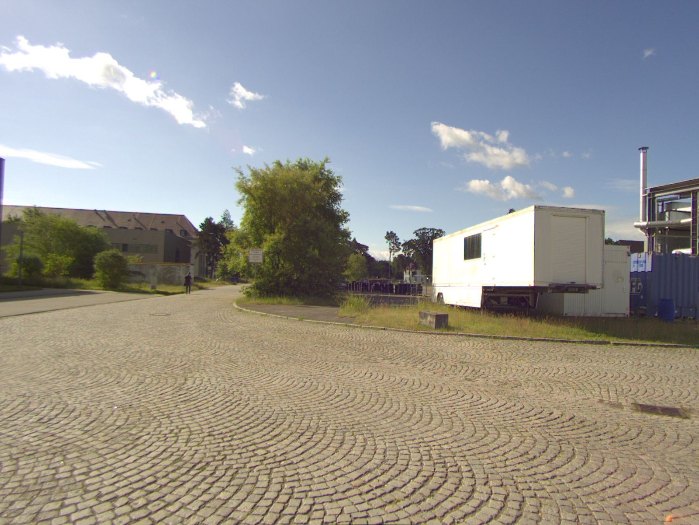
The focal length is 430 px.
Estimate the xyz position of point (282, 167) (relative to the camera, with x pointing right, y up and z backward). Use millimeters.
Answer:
(-4011, 5487, -26315)

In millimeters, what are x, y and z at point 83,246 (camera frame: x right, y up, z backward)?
(-28760, 1672, -48463)

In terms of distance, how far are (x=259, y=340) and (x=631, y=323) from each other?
11422mm

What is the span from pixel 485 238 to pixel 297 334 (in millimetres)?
8504

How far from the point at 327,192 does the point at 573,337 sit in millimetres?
25453

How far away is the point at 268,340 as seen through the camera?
34.7 feet

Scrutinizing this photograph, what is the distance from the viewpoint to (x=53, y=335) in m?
9.87

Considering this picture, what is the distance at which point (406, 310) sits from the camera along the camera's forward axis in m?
17.3

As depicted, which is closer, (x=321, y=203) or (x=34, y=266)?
(x=321, y=203)

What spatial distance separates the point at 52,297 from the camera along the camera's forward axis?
73.0 ft

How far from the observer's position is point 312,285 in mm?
26391

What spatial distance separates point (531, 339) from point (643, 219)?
1790 centimetres

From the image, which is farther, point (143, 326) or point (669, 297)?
point (669, 297)

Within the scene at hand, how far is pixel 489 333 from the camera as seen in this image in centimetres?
1222

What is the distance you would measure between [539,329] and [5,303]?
64.5 feet

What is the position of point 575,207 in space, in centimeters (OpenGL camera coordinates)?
(722, 169, -1333)

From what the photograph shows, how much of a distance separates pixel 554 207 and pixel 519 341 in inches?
190

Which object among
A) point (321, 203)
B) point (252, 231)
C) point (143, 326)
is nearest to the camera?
point (143, 326)

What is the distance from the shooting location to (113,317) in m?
14.2

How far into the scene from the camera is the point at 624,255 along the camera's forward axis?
1709cm

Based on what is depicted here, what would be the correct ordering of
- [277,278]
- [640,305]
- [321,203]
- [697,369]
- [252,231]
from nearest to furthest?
[697,369], [640,305], [277,278], [252,231], [321,203]

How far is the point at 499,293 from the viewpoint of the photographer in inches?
690

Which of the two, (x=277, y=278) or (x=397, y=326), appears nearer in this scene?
(x=397, y=326)
